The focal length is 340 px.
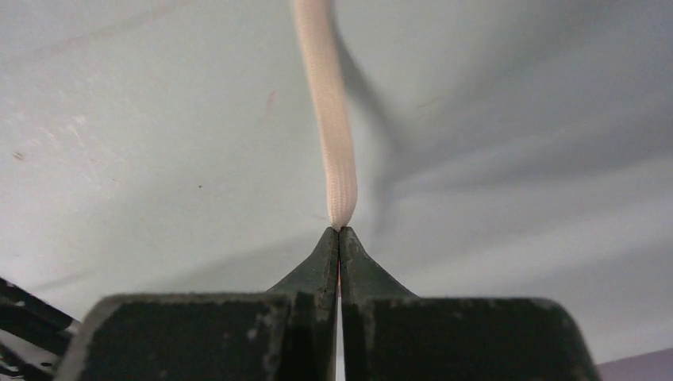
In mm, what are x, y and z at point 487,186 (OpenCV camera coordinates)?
(75, -2, 173)

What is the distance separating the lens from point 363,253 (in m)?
0.108

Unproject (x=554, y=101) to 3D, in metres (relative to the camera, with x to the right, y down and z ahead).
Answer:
(0.091, -0.038, 0.144)

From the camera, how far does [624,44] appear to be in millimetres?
131

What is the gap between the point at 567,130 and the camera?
0.508 ft

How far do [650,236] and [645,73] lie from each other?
13.3 centimetres

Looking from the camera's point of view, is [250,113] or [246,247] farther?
[246,247]

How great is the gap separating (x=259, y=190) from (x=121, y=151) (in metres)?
0.058

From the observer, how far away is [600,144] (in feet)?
0.532

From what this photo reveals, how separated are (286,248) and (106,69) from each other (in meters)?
0.114

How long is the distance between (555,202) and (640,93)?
0.210 ft

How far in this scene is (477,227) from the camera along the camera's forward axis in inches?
7.57

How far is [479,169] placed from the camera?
0.165 meters

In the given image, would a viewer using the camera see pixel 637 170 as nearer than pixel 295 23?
No

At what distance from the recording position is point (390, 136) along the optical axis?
147 mm

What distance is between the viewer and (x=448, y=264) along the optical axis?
0.213 m

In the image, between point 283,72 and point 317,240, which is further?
point 317,240
